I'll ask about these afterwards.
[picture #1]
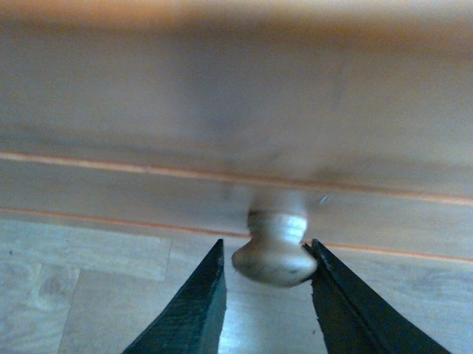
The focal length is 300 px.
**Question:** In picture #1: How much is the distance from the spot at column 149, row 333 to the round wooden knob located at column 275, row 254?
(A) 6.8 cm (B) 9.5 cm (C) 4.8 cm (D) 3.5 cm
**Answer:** (D) 3.5 cm

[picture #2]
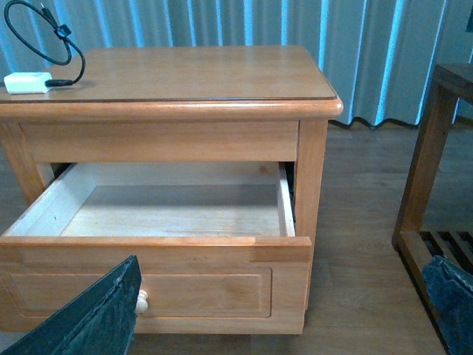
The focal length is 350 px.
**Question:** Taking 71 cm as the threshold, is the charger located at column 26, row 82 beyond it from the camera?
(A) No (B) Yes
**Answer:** (A) No

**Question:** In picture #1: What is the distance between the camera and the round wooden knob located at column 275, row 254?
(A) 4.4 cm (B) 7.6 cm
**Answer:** (B) 7.6 cm

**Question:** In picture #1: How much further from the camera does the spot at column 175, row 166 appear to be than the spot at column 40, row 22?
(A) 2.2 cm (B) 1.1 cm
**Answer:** (A) 2.2 cm

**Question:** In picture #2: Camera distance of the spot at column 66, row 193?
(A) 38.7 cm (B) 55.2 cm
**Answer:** (B) 55.2 cm

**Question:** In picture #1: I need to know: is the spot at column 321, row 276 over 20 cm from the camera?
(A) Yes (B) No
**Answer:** (B) No

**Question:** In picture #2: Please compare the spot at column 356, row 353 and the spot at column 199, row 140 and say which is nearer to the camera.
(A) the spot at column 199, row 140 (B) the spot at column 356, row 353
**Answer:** (A) the spot at column 199, row 140

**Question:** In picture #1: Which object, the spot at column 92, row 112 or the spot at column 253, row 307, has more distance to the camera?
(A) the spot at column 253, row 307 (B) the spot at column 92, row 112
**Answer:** (A) the spot at column 253, row 307

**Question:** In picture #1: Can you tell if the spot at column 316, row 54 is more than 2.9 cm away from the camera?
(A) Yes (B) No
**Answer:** (A) Yes

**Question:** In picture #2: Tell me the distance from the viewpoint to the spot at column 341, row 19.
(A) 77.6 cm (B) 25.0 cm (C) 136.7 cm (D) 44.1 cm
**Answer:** (C) 136.7 cm

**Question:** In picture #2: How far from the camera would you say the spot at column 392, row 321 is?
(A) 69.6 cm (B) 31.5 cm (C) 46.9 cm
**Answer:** (A) 69.6 cm

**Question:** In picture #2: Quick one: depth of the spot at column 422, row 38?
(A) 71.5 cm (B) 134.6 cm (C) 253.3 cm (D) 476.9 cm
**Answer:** (B) 134.6 cm

